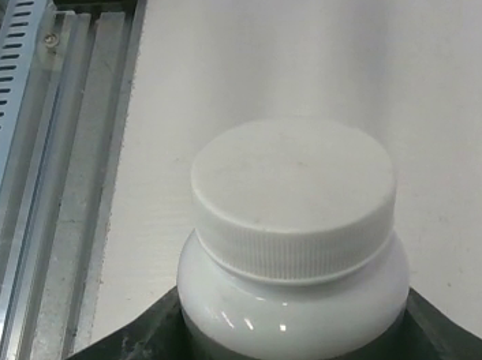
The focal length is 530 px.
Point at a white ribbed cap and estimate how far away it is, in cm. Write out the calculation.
Pixel: (294, 197)
Endpoints: (194, 201), (393, 201)
Size in the image = 393 - 194 = 199 px
Real size ≈ 3.6 cm
Distance from the camera = focal length * real size / size in the image = 530 * 3.6 / 199 = 9.6 cm
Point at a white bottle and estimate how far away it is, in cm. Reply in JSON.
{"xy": [294, 267], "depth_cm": 9.2}
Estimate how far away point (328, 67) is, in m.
0.391
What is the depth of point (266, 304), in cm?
9.8
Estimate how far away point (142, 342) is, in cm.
9.8
